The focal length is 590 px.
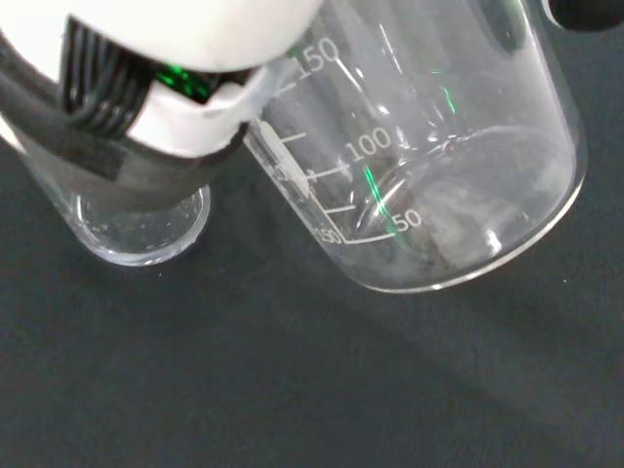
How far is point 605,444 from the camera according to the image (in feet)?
0.87

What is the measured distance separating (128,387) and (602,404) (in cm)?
21.1

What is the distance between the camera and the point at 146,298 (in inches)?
10.78

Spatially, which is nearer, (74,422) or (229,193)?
(74,422)

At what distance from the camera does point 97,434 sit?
0.25 meters

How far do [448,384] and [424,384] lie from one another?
0.037 ft

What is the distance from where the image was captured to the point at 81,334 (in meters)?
0.26

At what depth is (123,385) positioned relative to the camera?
0.26 meters

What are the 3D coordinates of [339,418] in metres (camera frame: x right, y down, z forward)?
(0.011, 0.080, 0.260)

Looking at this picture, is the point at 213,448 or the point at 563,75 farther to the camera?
the point at 563,75

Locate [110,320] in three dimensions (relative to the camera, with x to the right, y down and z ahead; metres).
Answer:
(-0.091, 0.038, 0.268)

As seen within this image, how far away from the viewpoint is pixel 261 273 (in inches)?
11.18

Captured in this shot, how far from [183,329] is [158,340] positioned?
1.2 centimetres

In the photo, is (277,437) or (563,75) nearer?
(277,437)

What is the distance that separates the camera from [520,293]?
292mm

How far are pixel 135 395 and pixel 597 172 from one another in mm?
259

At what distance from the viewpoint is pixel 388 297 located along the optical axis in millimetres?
284

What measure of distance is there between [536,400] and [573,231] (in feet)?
0.30

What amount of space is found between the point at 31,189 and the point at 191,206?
78 millimetres

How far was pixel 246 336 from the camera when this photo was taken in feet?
0.89

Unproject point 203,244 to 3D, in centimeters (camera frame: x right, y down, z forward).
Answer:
(-5.4, 0.5, 28.7)
